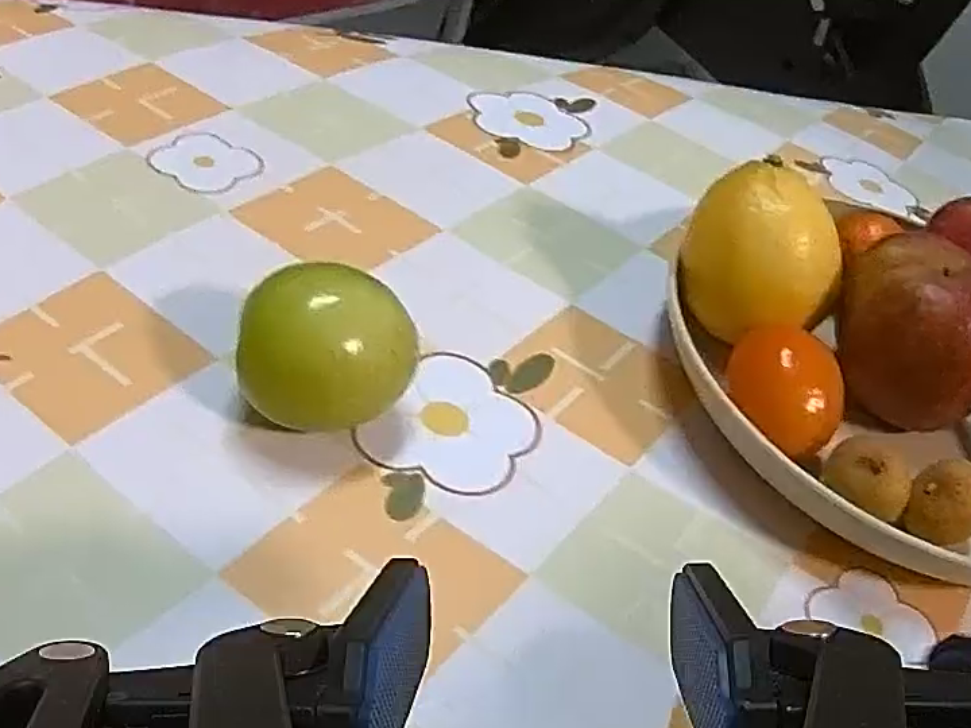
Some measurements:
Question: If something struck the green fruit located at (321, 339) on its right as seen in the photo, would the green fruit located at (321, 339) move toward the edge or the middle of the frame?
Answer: the edge

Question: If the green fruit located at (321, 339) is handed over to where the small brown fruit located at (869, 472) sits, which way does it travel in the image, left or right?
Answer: right

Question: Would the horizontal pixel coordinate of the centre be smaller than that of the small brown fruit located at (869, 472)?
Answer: yes

